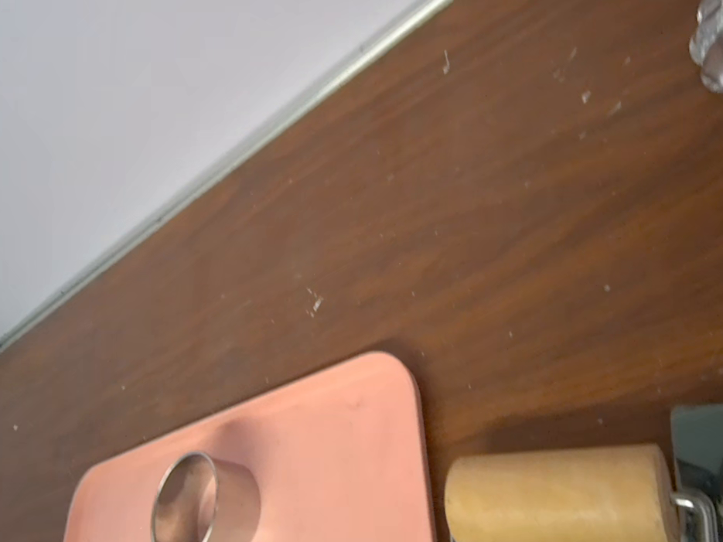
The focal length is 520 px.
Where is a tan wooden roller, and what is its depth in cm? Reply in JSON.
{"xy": [582, 501], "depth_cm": 22.3}
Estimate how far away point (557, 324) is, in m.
0.288
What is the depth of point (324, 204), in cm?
44.1
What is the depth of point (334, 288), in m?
0.399
